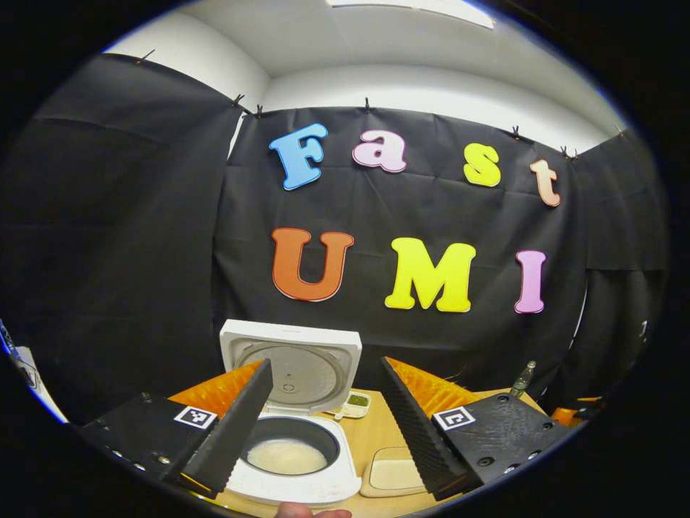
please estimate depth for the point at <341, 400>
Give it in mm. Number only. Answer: 354
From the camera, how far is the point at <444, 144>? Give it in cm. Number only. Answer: 76.9
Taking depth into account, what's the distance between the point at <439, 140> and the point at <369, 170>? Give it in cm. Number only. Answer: 34.9
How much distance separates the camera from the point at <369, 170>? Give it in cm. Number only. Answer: 80.5
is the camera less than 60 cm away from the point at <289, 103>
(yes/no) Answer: no
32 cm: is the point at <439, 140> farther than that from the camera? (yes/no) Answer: yes
